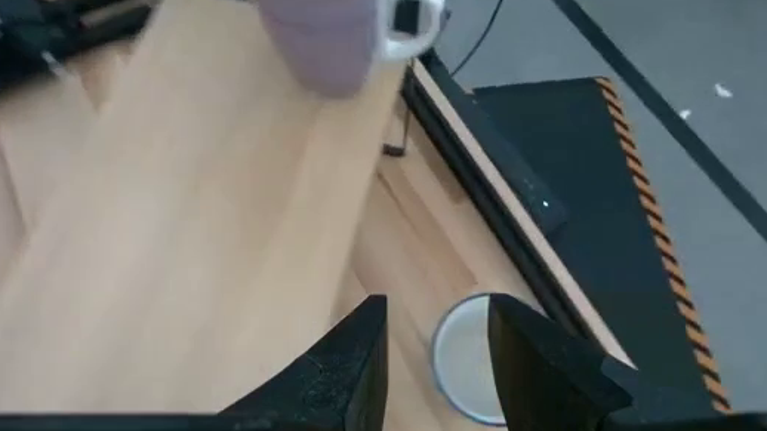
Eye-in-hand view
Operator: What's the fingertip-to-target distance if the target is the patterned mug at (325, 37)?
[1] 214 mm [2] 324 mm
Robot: [1] 214 mm
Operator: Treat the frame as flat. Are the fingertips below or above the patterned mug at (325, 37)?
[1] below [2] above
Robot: [1] below
